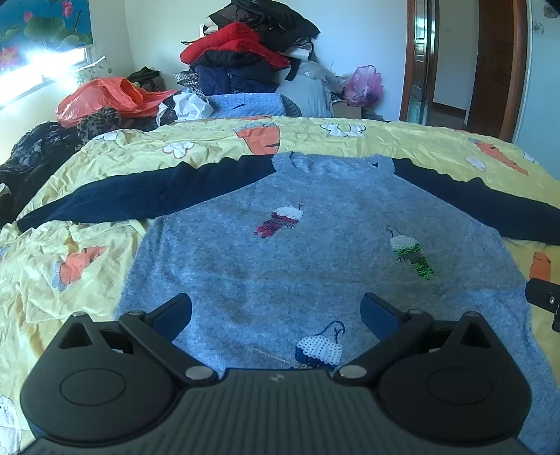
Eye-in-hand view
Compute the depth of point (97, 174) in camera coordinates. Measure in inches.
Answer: I'd say 16.9 inches.
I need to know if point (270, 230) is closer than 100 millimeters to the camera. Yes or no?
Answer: No.
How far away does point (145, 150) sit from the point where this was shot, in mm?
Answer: Point (145, 150) sits about 490 millimeters away.
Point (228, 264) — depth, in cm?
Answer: 25.4 centimeters or so.
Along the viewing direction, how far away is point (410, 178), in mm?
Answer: About 368 millimeters from the camera.
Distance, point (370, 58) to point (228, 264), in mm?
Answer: About 2281 millimeters, straight-line.
